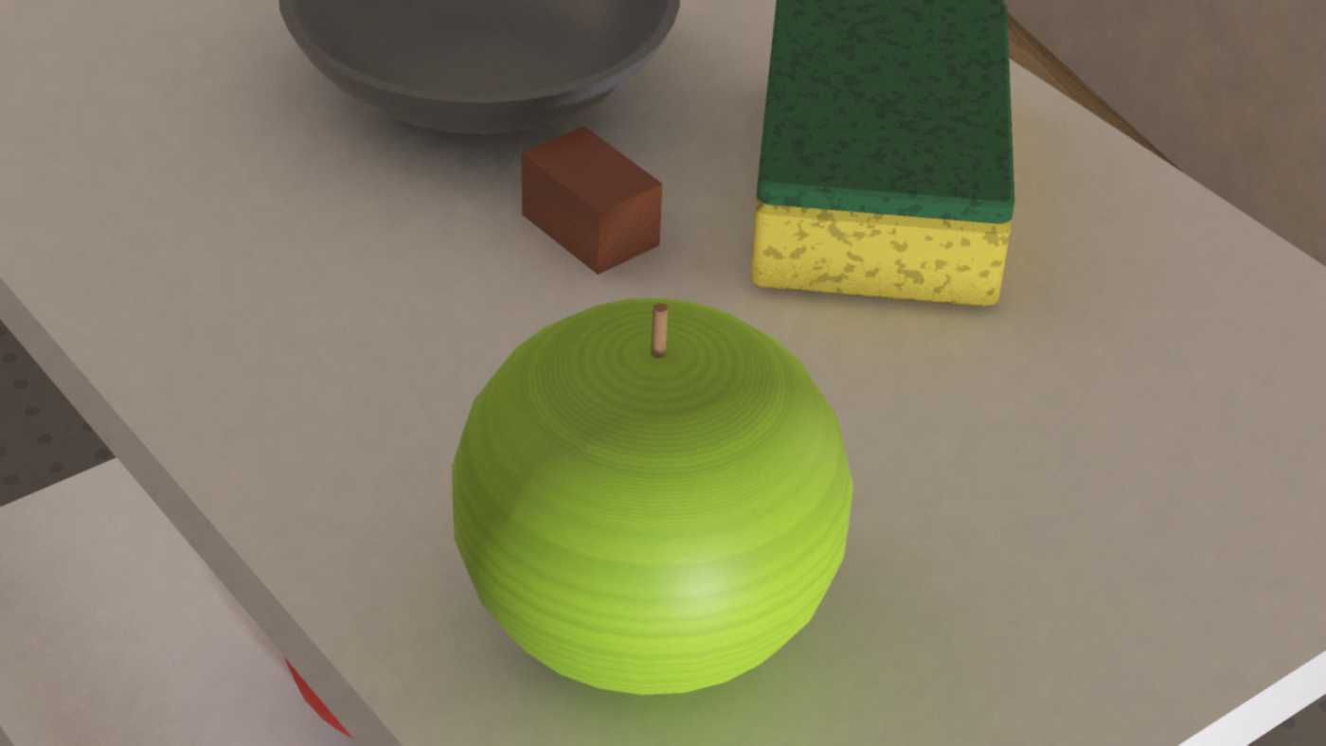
Prompt: Could you estimate how far the block near <591, 199> is from the camera (cm)? Leave out the unit.
Response: 52.1

Prompt: What's the distance to the point at <0, 332> from the camera position (cm)? Leave out the unit.
Response: 153.5

Prompt: the depth at the point at <1158, 405> (cm)? Leave out the unit.
Response: 50.2

Prompt: camera to the sponge near <886, 150> distance pls
Give it in cm. Leave out the unit.
Response: 51.8

